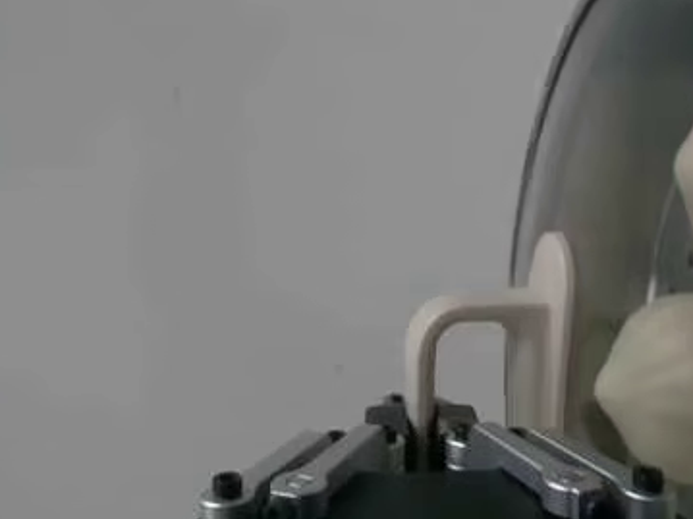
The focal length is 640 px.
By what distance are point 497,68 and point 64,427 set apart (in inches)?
18.52

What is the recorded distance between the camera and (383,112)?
0.516 m

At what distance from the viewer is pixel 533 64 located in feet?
1.666

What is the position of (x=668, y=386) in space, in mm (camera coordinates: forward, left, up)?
(229, -120, -47)

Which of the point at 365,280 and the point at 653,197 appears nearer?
the point at 653,197

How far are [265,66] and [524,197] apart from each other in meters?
0.293

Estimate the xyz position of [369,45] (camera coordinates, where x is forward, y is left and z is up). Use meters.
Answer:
(0.511, -0.019, 0.172)

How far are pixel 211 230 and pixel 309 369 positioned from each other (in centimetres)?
14.2

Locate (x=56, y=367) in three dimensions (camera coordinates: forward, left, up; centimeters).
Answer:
(54.6, 24.3, -9.1)

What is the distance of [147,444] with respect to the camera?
55.2 centimetres

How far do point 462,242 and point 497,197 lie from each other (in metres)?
0.046

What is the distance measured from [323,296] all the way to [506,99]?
221 millimetres

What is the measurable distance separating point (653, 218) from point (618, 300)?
4.2 centimetres

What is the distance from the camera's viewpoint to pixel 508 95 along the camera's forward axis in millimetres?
511

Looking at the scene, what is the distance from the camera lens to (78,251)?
1.761ft

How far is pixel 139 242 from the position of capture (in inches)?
21.03

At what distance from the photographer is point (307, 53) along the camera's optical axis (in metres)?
0.514

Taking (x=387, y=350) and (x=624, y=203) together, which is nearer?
(x=624, y=203)

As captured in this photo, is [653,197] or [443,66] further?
[443,66]

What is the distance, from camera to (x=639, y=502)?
147mm

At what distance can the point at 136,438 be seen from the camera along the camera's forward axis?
21.71 inches
